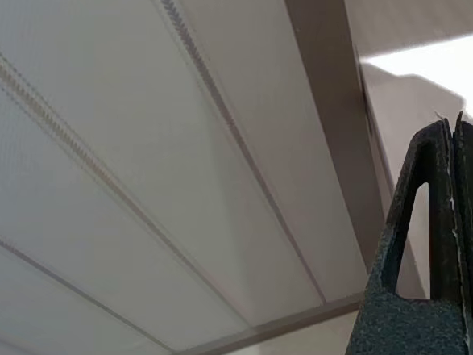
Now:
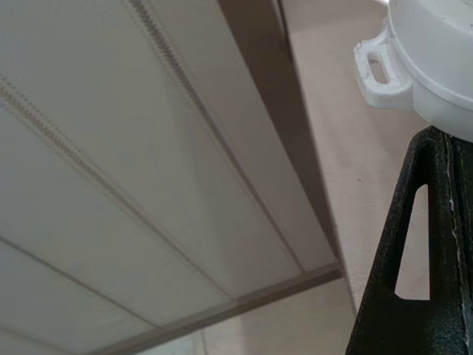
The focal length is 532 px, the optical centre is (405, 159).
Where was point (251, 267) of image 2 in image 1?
[274, 295]
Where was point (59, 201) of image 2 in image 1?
[88, 225]
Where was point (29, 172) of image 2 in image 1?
[62, 196]
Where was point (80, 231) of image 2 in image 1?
[106, 255]
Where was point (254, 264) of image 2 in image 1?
[277, 292]
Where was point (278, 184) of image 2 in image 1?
[308, 214]
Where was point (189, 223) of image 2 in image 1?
[216, 251]
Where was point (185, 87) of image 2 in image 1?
[225, 115]
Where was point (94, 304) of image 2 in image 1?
[114, 328]
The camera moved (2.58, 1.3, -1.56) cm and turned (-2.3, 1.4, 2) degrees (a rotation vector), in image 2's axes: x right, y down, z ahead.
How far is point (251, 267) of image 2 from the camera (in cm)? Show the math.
Same point in image 1: (274, 295)
Lens distortion: small
With the camera's turn undone = (274, 295) rotated by (2.3, -1.4, -2) degrees = (266, 278)
Shift in x = 266 − 251 = 15 px
Pixels from centre = 266 − 405 = -139 px
Depth = (focal length × move right − pixels from centre × move ahead) / shift = (532 × 2.58 − (-139) × (-1.56)) / 15 = (1372.56 − 216.84) / 15 = 1155.72 / 15 = 77.0 cm
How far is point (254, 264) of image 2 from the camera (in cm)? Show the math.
Same point in image 1: (277, 292)
Lens distortion: small
With the camera's turn undone = (277, 292) rotated by (2.3, -1.4, -2) degrees = (269, 275)
Shift in x = 269 − 254 = 15 px
Pixels from centre = 269 − 405 = -136 px
Depth = (focal length × move right − pixels from centre × move ahead) / shift = (532 × 2.58 − (-136) × (-1.56)) / 15 = (1372.56 − 212.16) / 15 = 1160.4 / 15 = 77.4 cm
